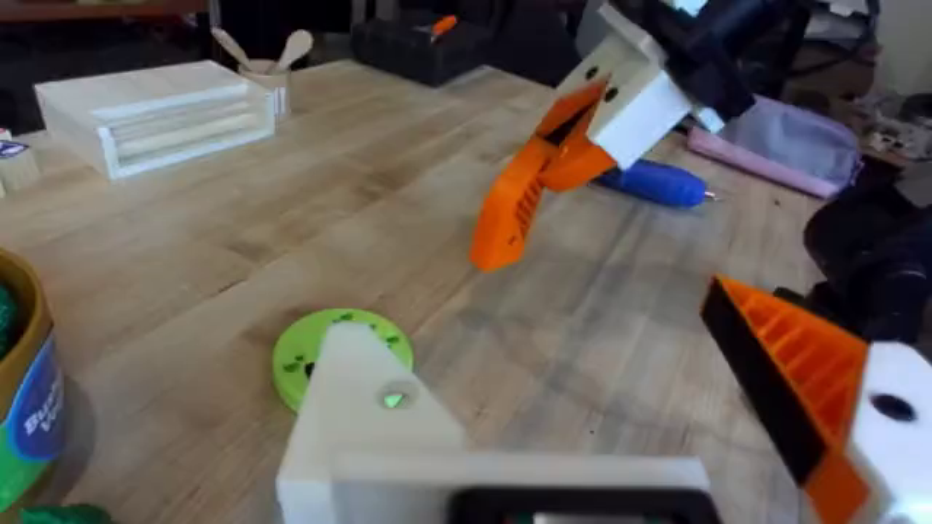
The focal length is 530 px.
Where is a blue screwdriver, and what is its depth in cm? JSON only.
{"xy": [664, 184], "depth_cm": 65.4}
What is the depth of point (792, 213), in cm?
73.6
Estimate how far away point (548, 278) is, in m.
0.504
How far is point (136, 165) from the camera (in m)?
0.524
